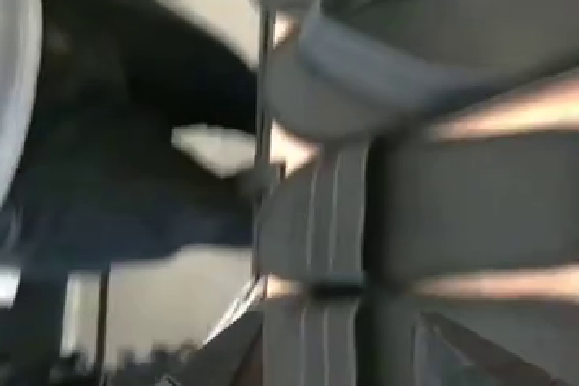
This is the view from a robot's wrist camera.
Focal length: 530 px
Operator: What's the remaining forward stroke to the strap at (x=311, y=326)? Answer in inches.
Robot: 9.5 in
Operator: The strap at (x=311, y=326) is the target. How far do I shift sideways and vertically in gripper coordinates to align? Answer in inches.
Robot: right 0.3 in / down 5.3 in
